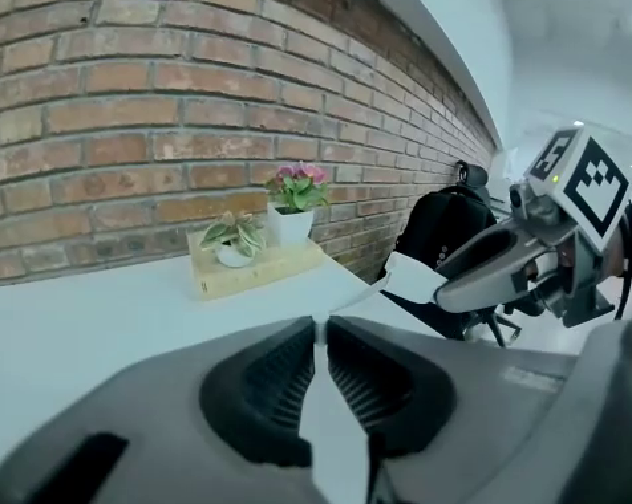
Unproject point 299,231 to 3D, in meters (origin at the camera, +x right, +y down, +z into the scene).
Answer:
(-0.030, -0.037, 0.358)

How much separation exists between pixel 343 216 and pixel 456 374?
1.922ft

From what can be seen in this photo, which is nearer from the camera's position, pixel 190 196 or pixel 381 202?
pixel 190 196

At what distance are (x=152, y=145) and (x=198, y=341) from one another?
31.3cm

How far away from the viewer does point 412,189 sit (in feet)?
2.701

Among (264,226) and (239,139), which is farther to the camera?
(264,226)

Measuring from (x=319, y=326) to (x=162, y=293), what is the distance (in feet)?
0.947

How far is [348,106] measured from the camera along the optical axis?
0.435 meters

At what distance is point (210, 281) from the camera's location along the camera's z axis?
26.9 centimetres

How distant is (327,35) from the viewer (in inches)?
11.85

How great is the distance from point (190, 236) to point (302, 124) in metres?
0.338

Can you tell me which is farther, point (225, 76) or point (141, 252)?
point (141, 252)

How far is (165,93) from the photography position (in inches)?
8.47

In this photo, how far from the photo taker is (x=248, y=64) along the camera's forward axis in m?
0.263

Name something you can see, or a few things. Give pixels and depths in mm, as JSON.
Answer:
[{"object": "case", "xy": [417, 276], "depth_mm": 172}]

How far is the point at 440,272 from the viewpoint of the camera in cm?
19.4

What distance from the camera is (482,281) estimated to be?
132 millimetres

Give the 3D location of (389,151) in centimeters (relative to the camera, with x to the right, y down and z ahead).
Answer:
(26.0, -34.3, 61.6)
